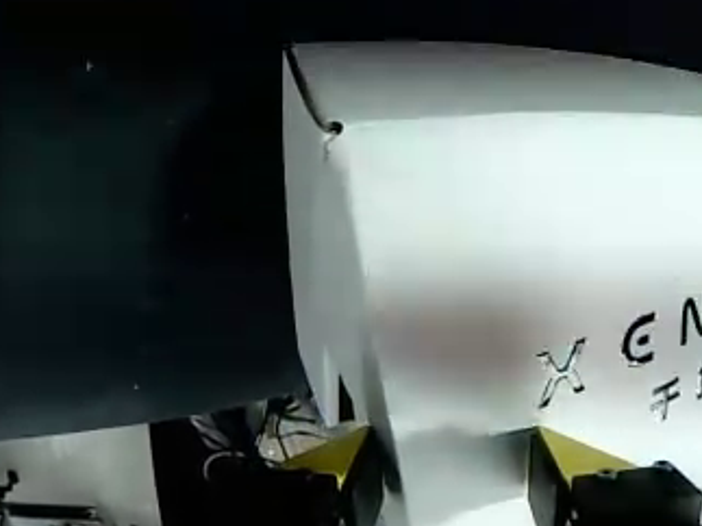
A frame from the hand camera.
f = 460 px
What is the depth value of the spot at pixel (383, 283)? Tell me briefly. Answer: Somewhere near 90 millimeters.
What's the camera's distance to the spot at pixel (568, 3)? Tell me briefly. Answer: I'd estimate 115 millimeters.
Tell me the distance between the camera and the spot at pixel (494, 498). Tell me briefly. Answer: Estimated at 105 millimeters.
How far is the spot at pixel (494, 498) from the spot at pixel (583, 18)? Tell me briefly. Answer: Roughly 149 millimeters.
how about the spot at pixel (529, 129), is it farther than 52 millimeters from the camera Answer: yes
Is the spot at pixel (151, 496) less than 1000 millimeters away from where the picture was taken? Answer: no
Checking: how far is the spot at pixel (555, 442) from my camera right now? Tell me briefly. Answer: Estimated at 93 millimeters.
